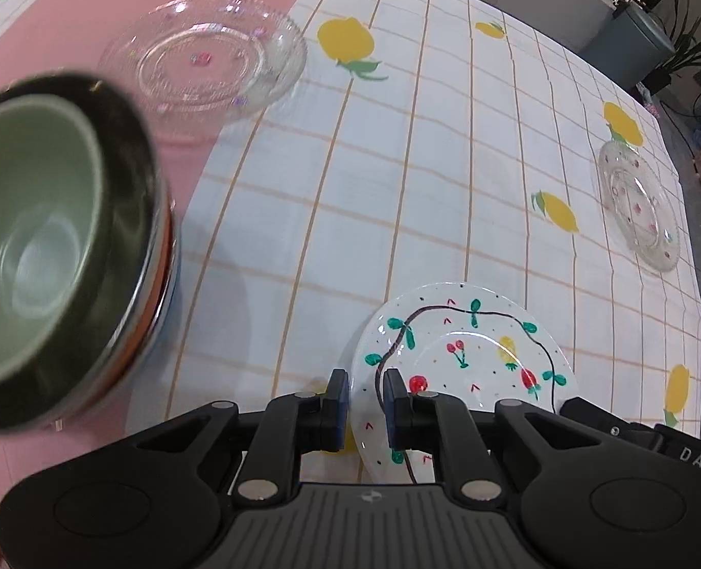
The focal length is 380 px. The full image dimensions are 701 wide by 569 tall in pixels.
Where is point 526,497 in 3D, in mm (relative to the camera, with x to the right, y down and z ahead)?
(30, 37, 53)

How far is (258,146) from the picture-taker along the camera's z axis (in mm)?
217

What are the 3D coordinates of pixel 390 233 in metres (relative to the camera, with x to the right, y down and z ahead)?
(0.024, -0.030, 0.224)

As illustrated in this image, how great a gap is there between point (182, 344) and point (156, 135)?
0.129 metres

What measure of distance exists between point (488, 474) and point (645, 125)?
581 mm

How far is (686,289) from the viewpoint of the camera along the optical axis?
31.5 cm

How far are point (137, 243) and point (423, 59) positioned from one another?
0.287 m

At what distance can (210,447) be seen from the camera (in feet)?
0.240

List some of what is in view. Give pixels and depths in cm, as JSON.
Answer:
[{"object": "lemon-print checked tablecloth", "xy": [420, 162], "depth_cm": 24.5}, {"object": "vine", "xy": [450, 309], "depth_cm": 20.7}, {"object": "grey bin", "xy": [630, 40], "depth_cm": 86.5}]

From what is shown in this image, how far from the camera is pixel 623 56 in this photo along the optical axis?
3.066 ft

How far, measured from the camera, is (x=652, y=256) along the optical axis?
29.9 cm

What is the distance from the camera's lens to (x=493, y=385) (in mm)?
197

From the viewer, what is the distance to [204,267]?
7.47 inches

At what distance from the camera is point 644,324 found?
0.271 meters

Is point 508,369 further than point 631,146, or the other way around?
point 631,146

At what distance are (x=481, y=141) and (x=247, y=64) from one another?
184 mm

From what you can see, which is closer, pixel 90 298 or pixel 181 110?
pixel 90 298

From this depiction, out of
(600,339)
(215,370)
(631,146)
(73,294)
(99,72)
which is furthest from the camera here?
(631,146)
